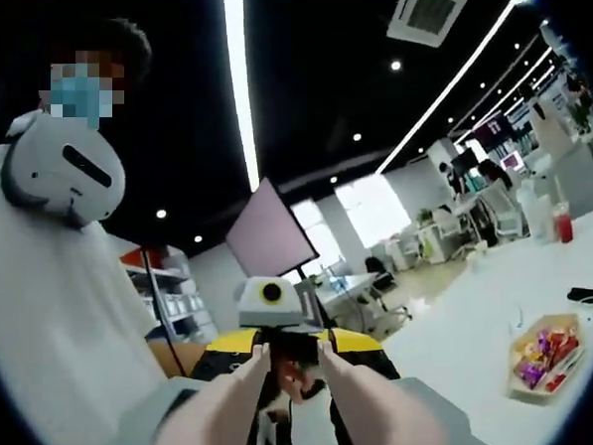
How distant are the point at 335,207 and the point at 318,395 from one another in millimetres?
5034

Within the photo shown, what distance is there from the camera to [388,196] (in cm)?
544.4

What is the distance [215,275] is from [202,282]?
365 millimetres

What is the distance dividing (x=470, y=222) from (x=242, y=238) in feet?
11.958

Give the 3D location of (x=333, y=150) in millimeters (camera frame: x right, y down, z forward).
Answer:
(732, -1444, 3998)

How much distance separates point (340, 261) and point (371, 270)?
2.488 m

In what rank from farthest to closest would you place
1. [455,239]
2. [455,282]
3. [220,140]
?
[455,239] → [220,140] → [455,282]

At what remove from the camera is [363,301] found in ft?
7.510

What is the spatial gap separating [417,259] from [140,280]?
195.21 inches

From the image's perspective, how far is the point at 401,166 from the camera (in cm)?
571.3

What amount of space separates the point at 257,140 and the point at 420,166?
5292 mm

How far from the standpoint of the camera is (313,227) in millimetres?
5178

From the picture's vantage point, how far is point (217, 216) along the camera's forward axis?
13.521 feet

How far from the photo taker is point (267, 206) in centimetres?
81.4

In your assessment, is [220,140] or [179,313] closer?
[179,313]

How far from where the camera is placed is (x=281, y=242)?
826 millimetres

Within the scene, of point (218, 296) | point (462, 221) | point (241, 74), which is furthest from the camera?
point (218, 296)

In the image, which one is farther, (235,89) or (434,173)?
(434,173)

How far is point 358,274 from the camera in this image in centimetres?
486.6

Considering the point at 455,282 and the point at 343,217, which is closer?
the point at 455,282

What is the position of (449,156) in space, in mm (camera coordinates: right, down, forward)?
(4304, -1931, 4588)

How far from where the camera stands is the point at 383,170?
566.1 centimetres

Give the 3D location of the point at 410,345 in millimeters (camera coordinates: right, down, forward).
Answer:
(374, 393, 525)
